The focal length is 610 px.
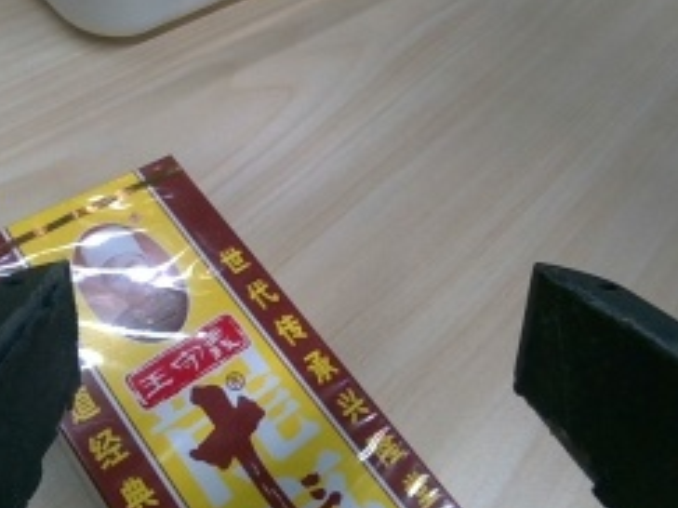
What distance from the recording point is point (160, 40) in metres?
0.209

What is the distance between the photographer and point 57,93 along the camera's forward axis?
183 millimetres

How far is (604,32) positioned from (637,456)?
10.53 inches

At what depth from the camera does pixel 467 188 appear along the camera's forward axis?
0.711 feet

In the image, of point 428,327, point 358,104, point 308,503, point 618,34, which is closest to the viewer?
point 308,503

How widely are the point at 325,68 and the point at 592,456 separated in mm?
176

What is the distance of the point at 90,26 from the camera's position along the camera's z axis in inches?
7.47

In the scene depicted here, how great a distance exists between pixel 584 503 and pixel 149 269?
5.01 inches

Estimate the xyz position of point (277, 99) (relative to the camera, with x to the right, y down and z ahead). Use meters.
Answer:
(-0.022, -0.054, 0.212)

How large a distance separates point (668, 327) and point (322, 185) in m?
0.129

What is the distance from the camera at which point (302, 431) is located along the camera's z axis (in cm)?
12.6

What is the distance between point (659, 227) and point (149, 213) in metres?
0.185

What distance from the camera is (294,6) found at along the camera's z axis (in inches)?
9.53

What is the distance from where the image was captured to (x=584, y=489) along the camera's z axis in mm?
170

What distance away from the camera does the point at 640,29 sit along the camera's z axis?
310mm

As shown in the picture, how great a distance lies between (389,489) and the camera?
0.412ft

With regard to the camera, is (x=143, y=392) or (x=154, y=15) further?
(x=154, y=15)

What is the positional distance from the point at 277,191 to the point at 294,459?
92 mm

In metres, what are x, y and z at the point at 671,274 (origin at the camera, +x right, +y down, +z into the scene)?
(0.111, 0.007, 0.225)

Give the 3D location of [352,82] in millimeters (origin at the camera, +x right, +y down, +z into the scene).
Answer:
(4, -64, 228)

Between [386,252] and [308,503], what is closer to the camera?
[308,503]

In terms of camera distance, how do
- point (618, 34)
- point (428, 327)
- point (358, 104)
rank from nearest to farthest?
1. point (428, 327)
2. point (358, 104)
3. point (618, 34)

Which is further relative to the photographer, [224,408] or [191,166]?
[191,166]
